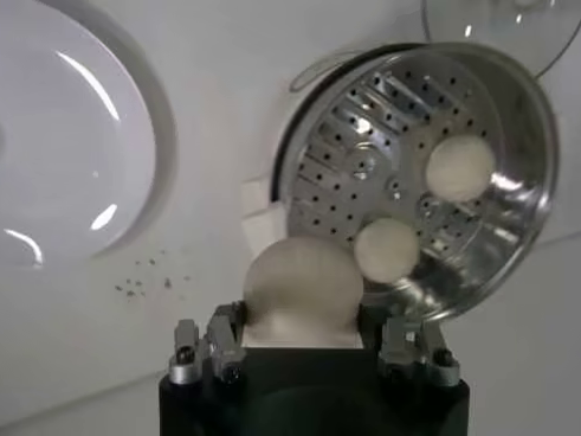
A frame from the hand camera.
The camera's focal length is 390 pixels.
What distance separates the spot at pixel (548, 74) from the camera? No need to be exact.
0.62 meters.
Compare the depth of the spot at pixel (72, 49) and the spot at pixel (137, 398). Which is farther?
The spot at pixel (137, 398).
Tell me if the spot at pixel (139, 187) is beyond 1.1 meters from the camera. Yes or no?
No.
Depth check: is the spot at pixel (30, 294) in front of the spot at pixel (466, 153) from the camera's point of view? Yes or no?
No.
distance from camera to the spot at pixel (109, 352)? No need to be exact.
0.60 meters.
